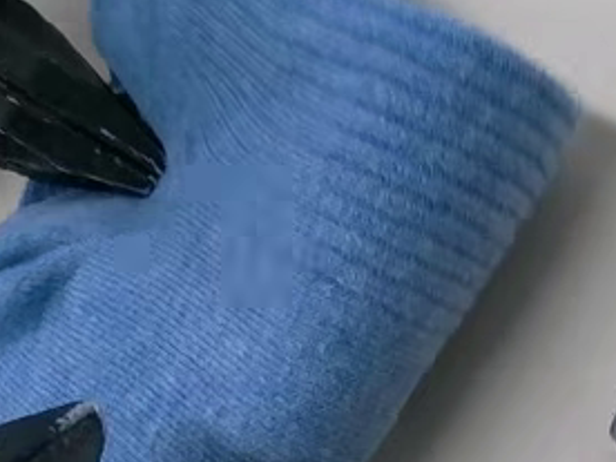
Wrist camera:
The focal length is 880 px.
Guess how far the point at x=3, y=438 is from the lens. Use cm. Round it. 8 centimetres
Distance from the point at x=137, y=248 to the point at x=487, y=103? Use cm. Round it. 7 centimetres
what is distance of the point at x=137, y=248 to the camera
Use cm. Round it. 14 centimetres
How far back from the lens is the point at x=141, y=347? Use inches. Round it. 5 inches
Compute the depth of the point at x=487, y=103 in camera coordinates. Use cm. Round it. 11 centimetres
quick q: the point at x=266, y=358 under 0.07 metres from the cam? no
